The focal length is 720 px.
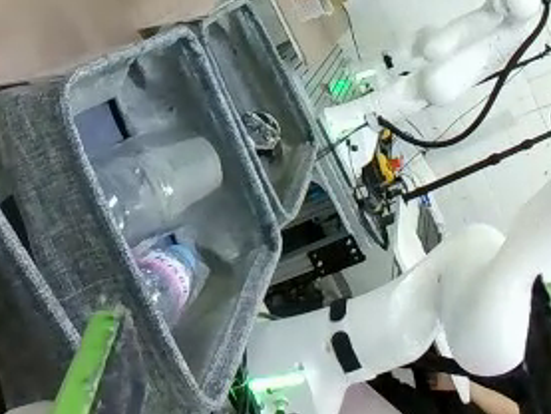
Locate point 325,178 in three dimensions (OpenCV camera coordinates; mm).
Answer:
(141, -79, 2030)

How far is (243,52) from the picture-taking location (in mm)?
938

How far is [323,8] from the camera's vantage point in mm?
2054

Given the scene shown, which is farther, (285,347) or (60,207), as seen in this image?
(285,347)

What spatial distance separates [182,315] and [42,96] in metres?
0.270

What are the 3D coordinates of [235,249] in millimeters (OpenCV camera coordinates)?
(-36, 40, 670)

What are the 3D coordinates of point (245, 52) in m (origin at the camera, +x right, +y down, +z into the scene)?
(-0.038, -0.203, 0.937)

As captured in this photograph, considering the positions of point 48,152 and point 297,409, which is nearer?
point 48,152

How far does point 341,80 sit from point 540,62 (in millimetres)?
1225

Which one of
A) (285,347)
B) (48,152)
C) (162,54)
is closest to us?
(48,152)

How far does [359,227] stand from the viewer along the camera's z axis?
205.4 cm

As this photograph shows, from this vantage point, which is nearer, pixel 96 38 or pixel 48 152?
pixel 48 152

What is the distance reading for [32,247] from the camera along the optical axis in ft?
1.281

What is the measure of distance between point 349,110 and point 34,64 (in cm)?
156.9

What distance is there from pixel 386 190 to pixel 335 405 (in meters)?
1.333

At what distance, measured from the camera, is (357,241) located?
6.772 feet

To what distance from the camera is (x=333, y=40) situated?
2.320 metres

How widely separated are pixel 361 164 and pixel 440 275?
1.263 metres

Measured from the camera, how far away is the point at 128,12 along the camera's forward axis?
74.4cm

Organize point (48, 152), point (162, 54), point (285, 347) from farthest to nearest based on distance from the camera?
point (285, 347) → point (162, 54) → point (48, 152)

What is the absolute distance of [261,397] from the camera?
946 millimetres

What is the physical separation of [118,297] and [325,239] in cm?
180.2

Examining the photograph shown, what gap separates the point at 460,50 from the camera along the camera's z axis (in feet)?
6.436
